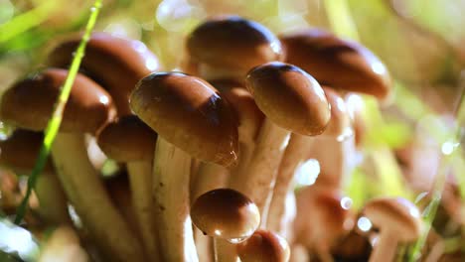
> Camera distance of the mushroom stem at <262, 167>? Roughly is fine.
About 24 cm
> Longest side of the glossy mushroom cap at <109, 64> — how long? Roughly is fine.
About 3 cm
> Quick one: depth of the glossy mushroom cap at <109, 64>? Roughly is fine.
About 23 cm
